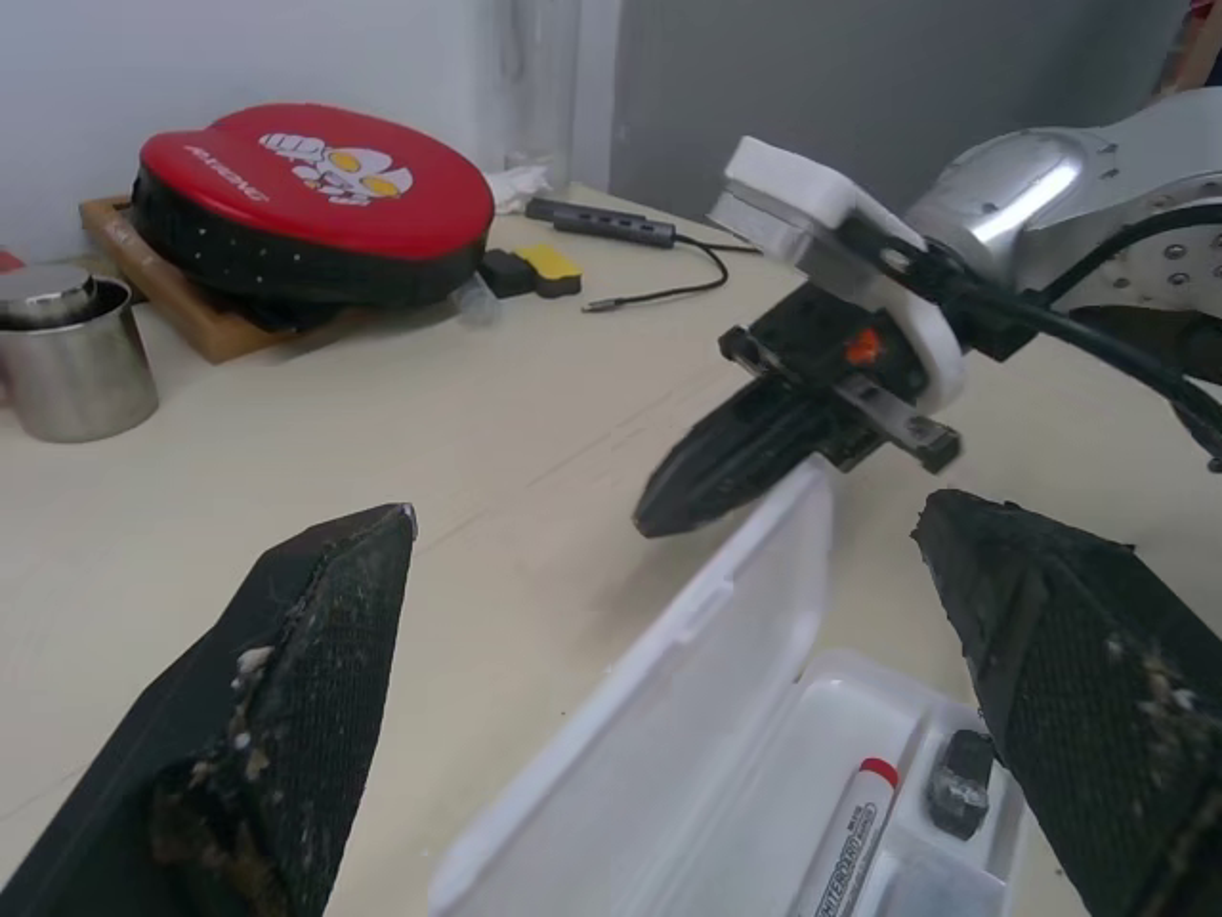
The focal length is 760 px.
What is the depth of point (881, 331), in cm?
23.4
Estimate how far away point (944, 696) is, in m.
0.305
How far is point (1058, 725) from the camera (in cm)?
7.4
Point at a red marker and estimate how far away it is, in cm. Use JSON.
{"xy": [833, 879], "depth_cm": 24.5}
